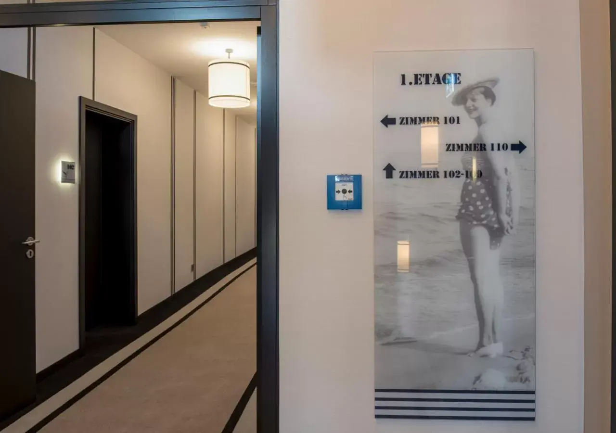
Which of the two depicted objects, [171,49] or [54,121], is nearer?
[54,121]

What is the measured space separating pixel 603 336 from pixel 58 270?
10.9 ft

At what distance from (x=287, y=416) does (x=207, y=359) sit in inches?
71.4

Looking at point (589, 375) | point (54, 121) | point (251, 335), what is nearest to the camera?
point (589, 375)

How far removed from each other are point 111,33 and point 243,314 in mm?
2891

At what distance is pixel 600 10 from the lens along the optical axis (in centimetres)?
171

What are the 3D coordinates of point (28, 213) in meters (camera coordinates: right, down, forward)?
(-1.63, -0.02, 2.76)

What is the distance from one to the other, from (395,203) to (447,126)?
361 millimetres

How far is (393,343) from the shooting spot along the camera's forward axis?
1876 millimetres

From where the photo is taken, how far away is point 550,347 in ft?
6.07

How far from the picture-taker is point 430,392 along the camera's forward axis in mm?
1869

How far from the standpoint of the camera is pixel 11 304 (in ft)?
8.59

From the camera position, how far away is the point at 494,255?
1854 mm

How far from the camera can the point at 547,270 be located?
6.06ft

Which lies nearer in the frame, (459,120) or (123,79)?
(459,120)

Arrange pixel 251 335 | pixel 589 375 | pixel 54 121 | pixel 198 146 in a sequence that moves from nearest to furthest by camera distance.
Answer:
pixel 589 375 → pixel 54 121 → pixel 251 335 → pixel 198 146

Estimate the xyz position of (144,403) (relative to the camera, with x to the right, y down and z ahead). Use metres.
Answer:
(-0.97, 1.11, 2.80)

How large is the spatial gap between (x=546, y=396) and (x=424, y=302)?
596mm

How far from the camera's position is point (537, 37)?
5.99ft

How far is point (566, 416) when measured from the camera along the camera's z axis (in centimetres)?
185

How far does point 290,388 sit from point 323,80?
1239 millimetres

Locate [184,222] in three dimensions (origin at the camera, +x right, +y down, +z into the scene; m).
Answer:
(-1.57, 0.07, 5.98)

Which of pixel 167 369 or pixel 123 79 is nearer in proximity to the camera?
pixel 167 369
